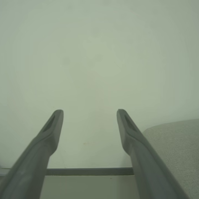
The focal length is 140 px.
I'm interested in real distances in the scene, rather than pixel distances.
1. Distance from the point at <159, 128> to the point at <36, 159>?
Looks like 50.1 cm.
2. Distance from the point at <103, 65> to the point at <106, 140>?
Looks like 34.8 cm.
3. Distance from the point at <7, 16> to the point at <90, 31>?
Looks like 33.6 cm.
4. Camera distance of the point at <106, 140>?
About 65.0 cm.
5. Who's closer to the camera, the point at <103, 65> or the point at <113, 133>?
Closer: the point at <103, 65>
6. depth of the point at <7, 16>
It's 52.5 cm away.
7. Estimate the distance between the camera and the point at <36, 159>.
Roughly 6.5 cm from the viewpoint.
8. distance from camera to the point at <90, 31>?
That's 50.9 cm.
